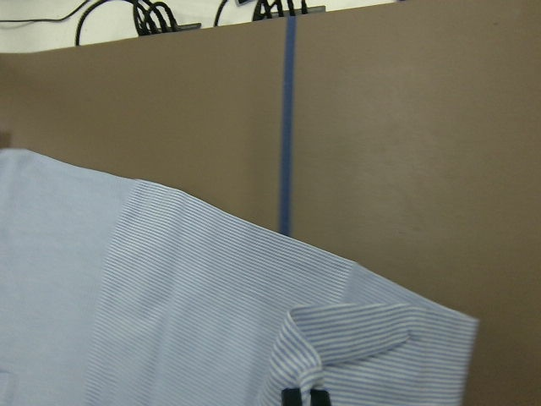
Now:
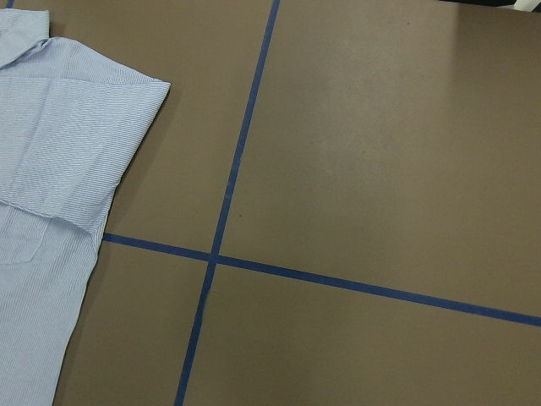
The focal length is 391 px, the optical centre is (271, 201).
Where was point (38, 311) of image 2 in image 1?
out of view
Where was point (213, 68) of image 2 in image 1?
[221, 148]
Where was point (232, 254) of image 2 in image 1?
out of view
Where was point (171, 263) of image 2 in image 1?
out of view
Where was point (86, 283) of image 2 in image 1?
out of view
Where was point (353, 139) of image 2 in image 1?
[475, 213]
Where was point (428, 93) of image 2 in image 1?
out of view
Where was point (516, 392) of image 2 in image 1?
out of view
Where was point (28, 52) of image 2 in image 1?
out of view
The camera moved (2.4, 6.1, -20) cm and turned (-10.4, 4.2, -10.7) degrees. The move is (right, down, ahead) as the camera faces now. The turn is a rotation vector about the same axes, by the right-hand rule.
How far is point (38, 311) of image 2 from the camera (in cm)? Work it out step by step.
In image 1: out of view, so can't triangulate
Estimated depth ≈ 46.9 cm
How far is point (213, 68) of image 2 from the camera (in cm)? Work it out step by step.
In image 1: (221, 148)
Lens distortion: small
Without the rotation = (221, 148) rotated by (10.4, -4.2, 10.7) degrees = (207, 61)
Disparity in y = 61 − 68 = -7 px, too small to triangulate
Estimated depth ≈ 53.6 cm
